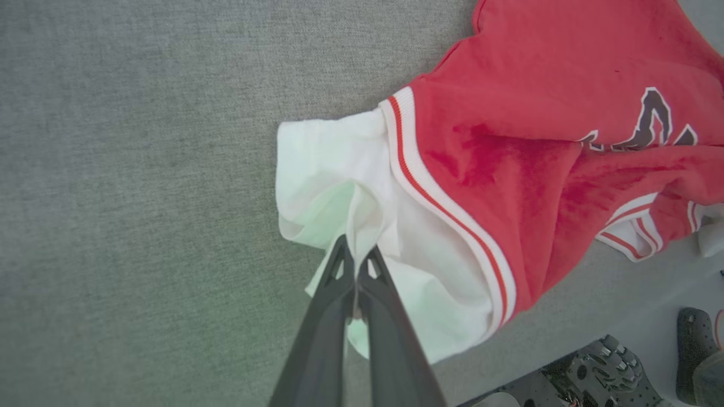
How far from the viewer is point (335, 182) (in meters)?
0.127

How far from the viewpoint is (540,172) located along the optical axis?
6.38 inches

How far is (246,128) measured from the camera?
0.425ft

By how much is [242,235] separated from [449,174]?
10.6 centimetres

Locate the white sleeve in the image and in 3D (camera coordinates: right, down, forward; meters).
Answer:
(339, 187), at (-0.009, -0.004, 0.124)

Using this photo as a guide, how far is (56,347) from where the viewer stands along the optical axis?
0.361 ft

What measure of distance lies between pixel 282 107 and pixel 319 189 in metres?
0.045

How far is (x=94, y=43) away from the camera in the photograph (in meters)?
0.117

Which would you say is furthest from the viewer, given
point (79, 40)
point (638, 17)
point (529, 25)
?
point (638, 17)

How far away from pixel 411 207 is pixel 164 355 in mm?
133

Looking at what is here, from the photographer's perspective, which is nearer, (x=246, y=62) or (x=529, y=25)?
(x=246, y=62)

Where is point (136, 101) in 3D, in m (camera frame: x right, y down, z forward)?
(-0.100, -0.042, 0.120)

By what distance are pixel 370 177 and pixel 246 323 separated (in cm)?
9.1

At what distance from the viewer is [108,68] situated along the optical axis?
118 mm

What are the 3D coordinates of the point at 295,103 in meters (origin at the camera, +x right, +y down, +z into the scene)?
(-0.032, -0.045, 0.135)

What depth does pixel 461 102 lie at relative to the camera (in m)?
0.140

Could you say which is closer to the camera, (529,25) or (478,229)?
(478,229)

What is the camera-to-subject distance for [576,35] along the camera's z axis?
0.602ft
